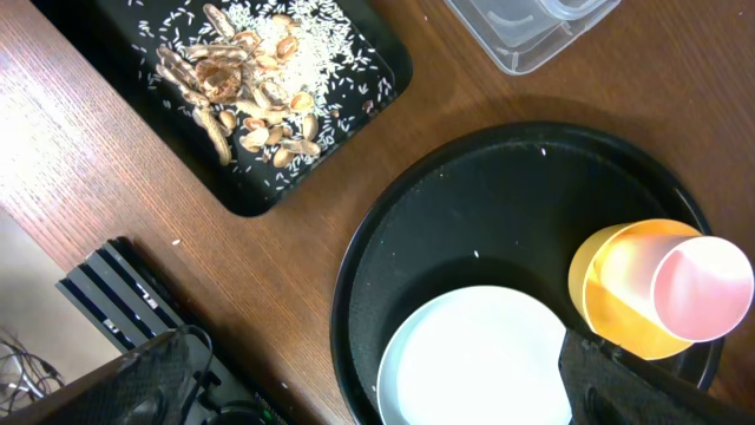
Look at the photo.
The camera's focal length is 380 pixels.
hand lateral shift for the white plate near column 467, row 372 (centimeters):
right 8.6
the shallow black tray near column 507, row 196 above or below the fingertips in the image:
above
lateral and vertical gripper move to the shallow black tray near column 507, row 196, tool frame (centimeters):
right 11.8 and down 6.8
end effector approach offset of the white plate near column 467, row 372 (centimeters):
19.1
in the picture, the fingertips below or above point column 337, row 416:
above
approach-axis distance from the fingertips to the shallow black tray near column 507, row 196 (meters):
0.252
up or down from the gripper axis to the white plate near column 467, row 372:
down
